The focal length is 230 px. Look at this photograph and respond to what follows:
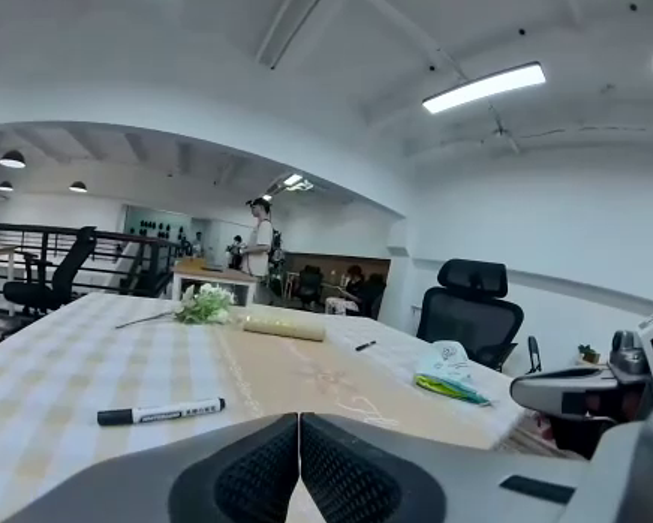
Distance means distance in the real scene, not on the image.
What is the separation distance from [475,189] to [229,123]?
136.06 inches

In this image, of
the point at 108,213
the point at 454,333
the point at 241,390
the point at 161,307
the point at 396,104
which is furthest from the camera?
the point at 108,213

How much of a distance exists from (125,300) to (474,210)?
12.975ft

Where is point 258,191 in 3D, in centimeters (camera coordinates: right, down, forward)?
(-163.7, -178.0, 545.0)

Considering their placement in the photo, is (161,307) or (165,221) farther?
(165,221)

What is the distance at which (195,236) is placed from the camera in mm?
4654

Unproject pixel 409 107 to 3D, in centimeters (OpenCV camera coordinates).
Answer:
(115.2, -211.5, 285.6)

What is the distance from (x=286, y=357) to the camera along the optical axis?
44.7cm

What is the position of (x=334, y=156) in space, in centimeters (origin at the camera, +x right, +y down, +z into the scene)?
(13.7, -149.7, 320.2)

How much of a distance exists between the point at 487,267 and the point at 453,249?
2.566m

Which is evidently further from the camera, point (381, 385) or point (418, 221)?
point (418, 221)

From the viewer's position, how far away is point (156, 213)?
4.197 metres

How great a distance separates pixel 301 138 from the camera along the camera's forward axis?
2.920 m

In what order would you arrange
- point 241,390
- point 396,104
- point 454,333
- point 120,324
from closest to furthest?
point 241,390 → point 120,324 → point 454,333 → point 396,104

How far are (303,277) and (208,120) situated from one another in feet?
10.980

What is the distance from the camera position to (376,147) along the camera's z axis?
3635mm

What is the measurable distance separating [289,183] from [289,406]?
5.390 metres

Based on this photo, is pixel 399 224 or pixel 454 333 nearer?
pixel 454 333

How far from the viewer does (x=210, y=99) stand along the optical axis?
7.420 ft

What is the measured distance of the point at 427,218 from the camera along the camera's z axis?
3839mm

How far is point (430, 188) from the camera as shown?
3.904 meters

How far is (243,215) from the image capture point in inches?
207.48

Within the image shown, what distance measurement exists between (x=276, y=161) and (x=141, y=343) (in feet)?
9.192
